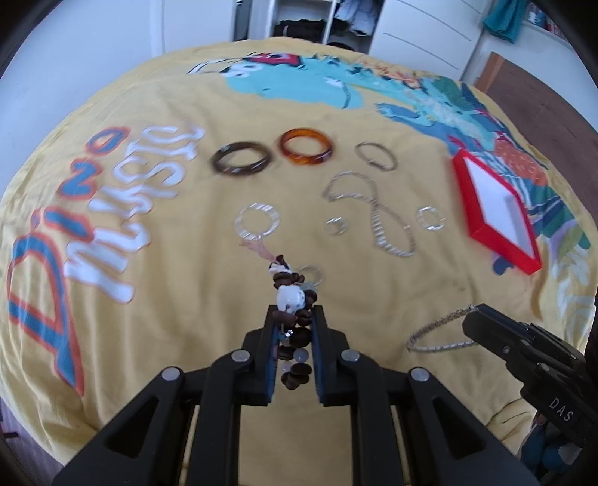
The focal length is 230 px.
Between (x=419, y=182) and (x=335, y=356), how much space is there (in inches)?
12.66

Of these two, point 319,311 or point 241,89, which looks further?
point 241,89

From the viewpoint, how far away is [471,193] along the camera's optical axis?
27.8cm

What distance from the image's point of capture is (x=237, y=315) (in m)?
0.168

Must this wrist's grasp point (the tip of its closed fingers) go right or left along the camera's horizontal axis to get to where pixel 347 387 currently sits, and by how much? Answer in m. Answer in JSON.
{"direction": "right", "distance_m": 0.018}

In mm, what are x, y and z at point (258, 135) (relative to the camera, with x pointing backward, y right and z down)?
(-297, -54, -167)

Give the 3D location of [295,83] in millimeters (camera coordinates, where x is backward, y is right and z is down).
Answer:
(-424, 0, -386)

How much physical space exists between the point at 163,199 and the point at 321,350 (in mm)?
219

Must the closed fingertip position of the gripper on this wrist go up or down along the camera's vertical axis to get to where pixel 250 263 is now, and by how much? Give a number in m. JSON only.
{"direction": "up", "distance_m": 0.025}

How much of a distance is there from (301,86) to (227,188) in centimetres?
36.9

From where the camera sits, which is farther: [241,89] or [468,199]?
[241,89]

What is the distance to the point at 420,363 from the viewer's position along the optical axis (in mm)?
169

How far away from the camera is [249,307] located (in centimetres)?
17.3

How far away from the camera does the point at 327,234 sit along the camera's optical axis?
226 mm

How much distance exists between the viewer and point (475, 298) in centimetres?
21.3

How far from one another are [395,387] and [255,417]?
0.374ft

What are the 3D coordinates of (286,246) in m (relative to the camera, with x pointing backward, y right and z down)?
(-0.211, -0.008, -0.005)

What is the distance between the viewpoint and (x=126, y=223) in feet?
0.605

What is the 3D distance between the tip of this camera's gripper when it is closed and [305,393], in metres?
0.070

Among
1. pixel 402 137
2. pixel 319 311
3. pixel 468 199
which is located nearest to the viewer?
pixel 319 311

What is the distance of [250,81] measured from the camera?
0.406m

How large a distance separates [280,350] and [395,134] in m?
0.425

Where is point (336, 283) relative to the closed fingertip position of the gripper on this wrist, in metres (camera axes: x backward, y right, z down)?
(-0.069, 0.036, -0.007)

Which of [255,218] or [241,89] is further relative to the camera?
[241,89]

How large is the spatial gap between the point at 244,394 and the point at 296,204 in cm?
20.1

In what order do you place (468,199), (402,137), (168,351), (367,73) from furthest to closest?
1. (367,73)
2. (402,137)
3. (468,199)
4. (168,351)

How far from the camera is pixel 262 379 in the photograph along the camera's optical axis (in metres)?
0.071
